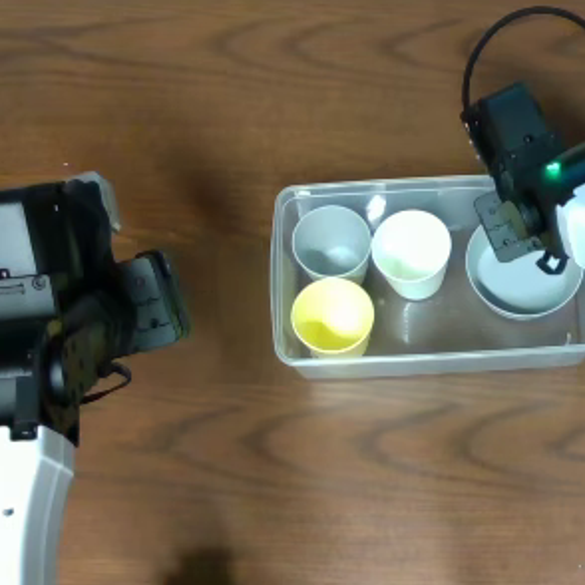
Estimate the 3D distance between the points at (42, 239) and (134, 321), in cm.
12.1
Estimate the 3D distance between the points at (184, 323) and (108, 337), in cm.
8.0
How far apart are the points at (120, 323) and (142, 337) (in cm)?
3.6
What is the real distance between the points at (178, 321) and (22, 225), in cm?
17.2
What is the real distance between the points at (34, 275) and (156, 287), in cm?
12.9
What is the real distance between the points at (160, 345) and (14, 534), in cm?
22.5
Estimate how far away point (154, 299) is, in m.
0.633
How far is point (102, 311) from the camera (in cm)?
58.4
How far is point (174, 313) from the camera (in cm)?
65.6
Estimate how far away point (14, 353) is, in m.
0.460
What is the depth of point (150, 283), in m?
0.631
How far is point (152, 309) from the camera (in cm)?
63.4
